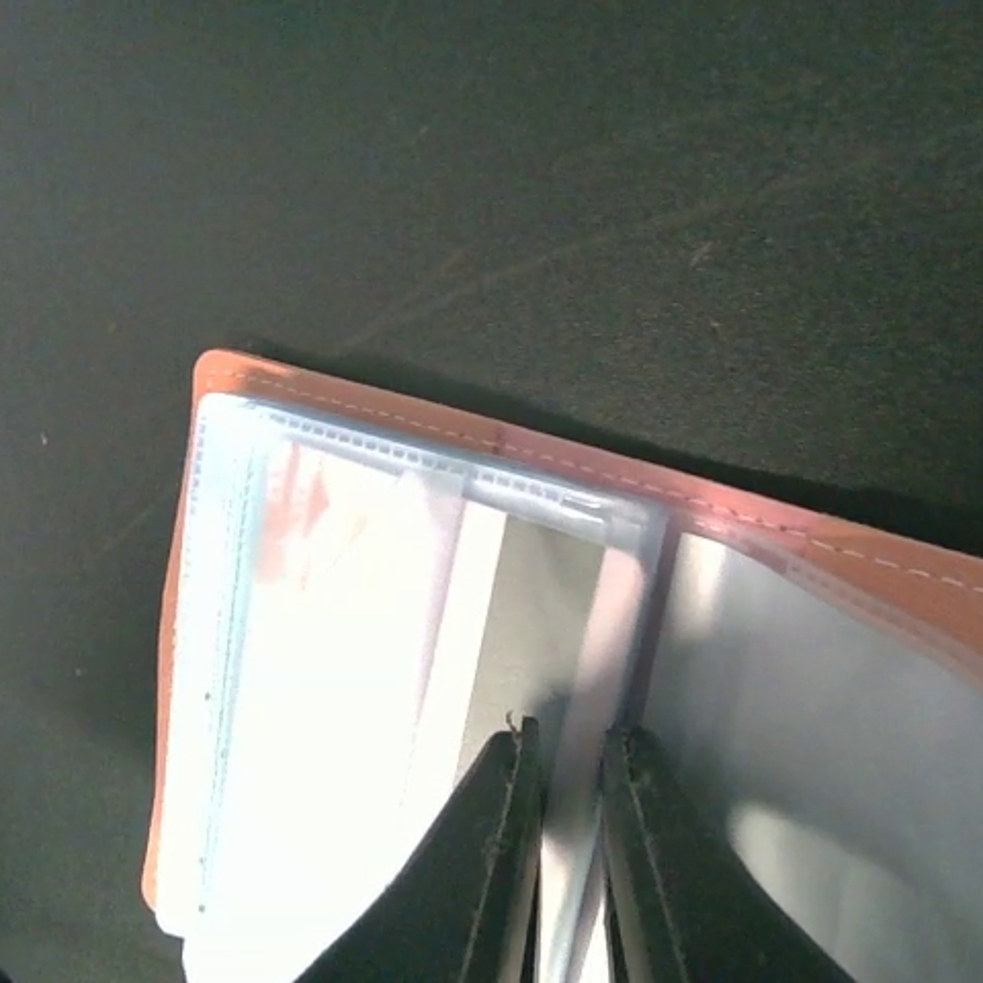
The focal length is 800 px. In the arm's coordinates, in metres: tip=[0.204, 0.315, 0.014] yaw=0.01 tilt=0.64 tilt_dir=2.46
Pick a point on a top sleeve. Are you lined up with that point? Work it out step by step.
Top sleeve: pixel (375, 676)
Where the gripper would land if lowered vertically: (574, 773)
Error right in the picture ≈ -0.027 m
Error up in the picture ≈ 0.008 m
Picture right, in the arm's axes = (cos(yaw), sin(yaw)) = (cos(0.01), sin(0.01)) = (1.000, 0.010)
Picture up, in the arm's axes = (-sin(yaw), cos(yaw)) = (-0.010, 1.000)
Move = error right × picture right + error up × picture up = -0.027 × (1.000, 0.010) + 0.008 × (-0.010, 1.000) = (-0.027, 0.008) m
Target = tip + move = (0.204, 0.315) + (-0.027, 0.008) = (0.177, 0.323) m
Length of the move = √((-0.027)² + 0.008²) = 0.028 m
Lined up (within 0.02 m)? 0.028 ≥ 0.02, so no
